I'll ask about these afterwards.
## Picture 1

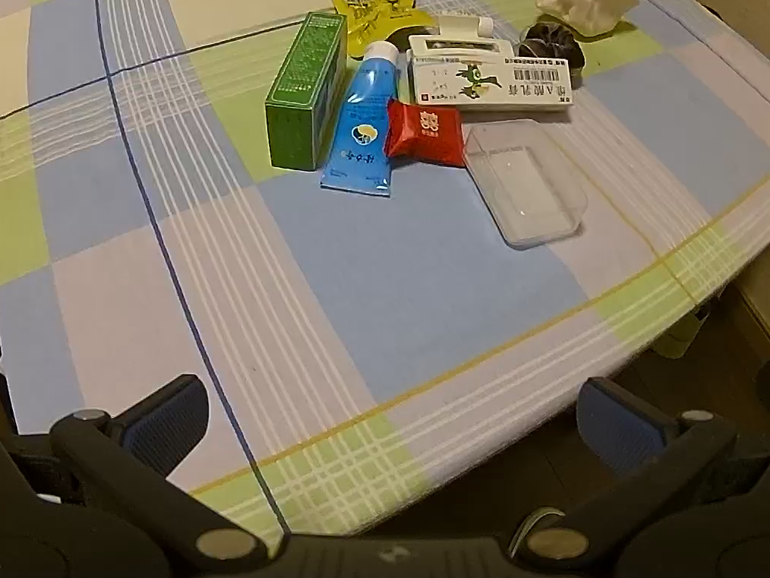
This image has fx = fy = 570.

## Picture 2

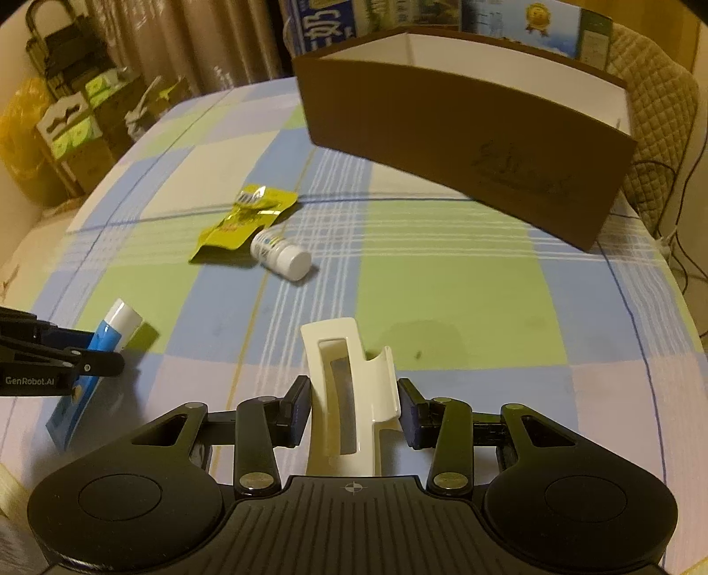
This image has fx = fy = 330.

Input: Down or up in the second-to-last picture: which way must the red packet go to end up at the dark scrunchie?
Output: up
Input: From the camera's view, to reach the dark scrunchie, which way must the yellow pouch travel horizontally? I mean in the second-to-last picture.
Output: right
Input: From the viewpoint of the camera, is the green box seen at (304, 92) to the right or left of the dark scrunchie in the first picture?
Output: left
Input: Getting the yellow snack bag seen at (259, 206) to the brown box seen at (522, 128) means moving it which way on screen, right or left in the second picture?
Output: right
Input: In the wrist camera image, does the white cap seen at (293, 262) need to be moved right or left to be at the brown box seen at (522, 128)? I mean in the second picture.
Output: right
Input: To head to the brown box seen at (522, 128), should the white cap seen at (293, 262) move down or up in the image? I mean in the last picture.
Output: up
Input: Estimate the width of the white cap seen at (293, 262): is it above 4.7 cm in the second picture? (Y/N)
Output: N
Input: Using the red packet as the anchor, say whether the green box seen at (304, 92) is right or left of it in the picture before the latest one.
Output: left
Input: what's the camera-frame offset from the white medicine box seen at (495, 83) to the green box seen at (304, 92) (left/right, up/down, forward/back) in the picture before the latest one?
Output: 13.2 cm to the left, 2.5 cm down, 6.5 cm back
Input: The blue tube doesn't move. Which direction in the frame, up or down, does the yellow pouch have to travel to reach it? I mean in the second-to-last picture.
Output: down
